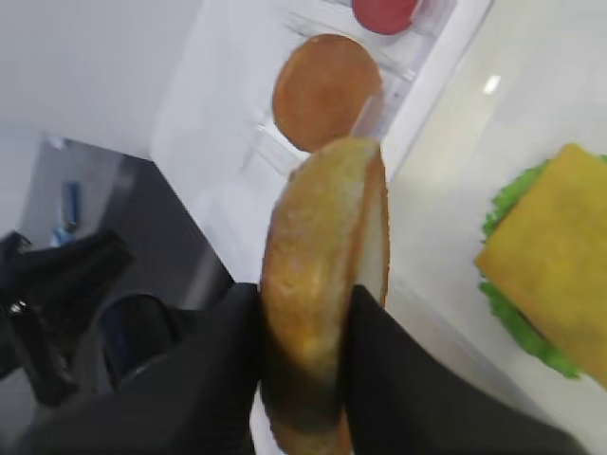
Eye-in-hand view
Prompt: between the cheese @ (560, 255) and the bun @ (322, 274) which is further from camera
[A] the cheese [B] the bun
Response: [A]

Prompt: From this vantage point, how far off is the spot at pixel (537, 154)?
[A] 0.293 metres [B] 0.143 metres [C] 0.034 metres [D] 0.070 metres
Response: [A]

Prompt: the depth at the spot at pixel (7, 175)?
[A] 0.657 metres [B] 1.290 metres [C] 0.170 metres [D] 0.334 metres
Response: [B]

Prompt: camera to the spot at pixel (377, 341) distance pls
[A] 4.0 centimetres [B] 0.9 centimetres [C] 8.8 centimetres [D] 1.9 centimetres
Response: [C]

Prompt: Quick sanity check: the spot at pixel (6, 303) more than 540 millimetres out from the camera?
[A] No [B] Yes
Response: [A]

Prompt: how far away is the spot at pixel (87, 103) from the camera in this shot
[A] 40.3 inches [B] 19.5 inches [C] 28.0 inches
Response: [C]

